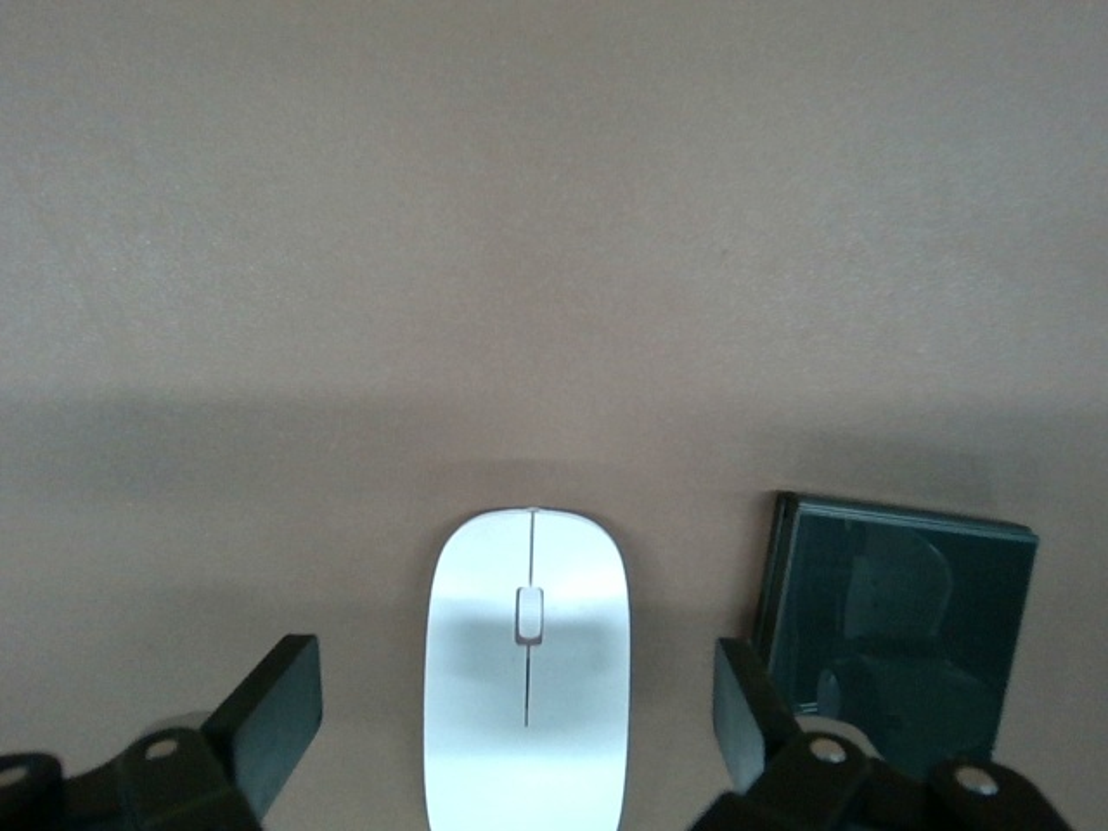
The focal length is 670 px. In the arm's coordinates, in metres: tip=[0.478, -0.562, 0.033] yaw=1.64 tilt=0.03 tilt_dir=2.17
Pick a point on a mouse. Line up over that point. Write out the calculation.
Mouse: at (528, 610)
Where the gripper would land: (519, 649)
Gap right in the picture: about 0.003 m
Gap up in the picture: about 0.010 m
Picture right, in the arm's axes = (cos(yaw), sin(yaw)) = (cos(1.64), sin(1.64)) = (-0.069, 0.998)
Picture up, in the arm's axes = (-sin(yaw), cos(yaw)) = (-0.998, -0.069)
Move = gap right * picture right + gap up * picture up = 0.003 * (-0.069, 0.998) + 0.010 * (-0.998, -0.069) = (-0.010, 0.002) m
New position = tip + move = (0.478, -0.562) + (-0.010, 0.002) = (0.468, -0.560) m
Length of the move = sqrt((-0.010)^2 + 0.002^2) = 0.010 m
Lined up already (within 0.02 m)? 0.010 < 0.02, so yes
